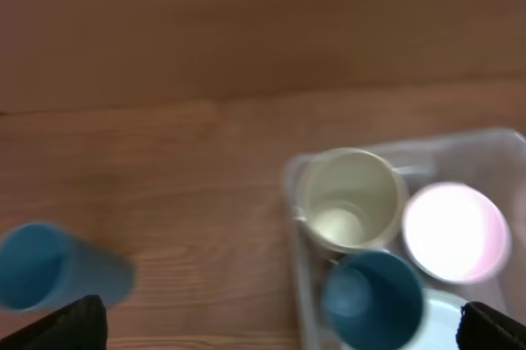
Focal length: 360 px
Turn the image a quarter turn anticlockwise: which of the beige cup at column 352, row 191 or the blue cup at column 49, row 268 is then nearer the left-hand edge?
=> The beige cup
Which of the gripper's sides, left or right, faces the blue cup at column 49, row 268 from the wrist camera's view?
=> Left
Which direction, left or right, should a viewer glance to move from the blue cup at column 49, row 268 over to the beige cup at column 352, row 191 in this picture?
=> Right
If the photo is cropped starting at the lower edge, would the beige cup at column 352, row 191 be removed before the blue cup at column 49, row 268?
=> No
